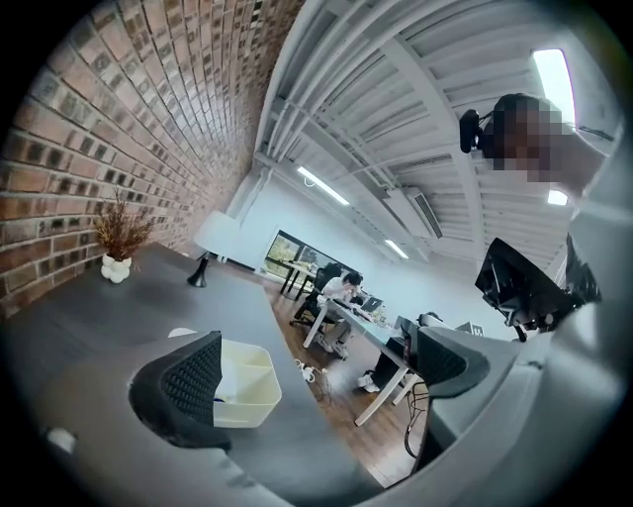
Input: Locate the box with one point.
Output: column 248, row 384
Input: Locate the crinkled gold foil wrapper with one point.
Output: can't see any crinkled gold foil wrapper
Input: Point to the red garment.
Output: no red garment in view
